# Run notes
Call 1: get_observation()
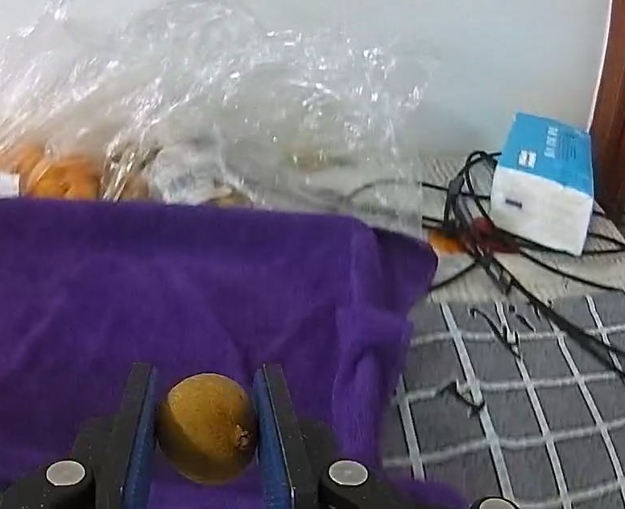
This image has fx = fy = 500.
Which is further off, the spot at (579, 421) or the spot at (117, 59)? the spot at (117, 59)
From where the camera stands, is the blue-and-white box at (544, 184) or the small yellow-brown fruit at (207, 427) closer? the small yellow-brown fruit
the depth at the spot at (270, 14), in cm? 41.0 centimeters
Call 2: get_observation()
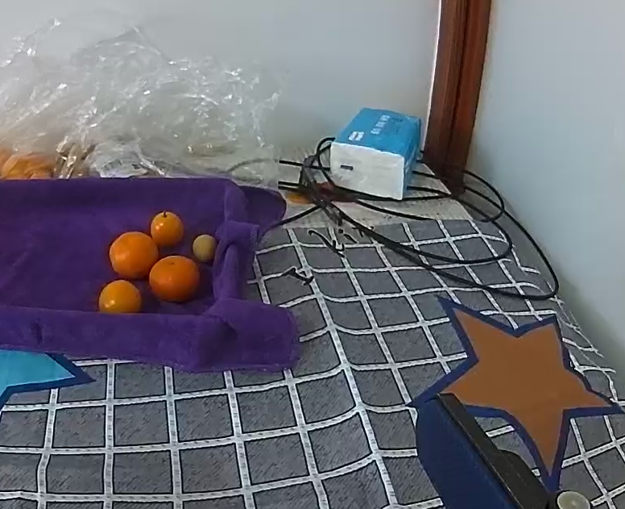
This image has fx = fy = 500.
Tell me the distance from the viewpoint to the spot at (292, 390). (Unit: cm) 34.0 centimeters
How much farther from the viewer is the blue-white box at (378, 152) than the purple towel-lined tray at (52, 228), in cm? 9.0 centimeters
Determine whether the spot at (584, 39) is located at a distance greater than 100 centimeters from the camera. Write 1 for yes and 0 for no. 0
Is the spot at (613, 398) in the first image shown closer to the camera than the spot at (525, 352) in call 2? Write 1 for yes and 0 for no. 1
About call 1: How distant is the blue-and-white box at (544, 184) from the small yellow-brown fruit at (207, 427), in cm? 34.5 centimeters
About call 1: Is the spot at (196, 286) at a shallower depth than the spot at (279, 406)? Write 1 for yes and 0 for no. 0
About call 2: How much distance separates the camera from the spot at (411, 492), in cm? 27.3 centimeters
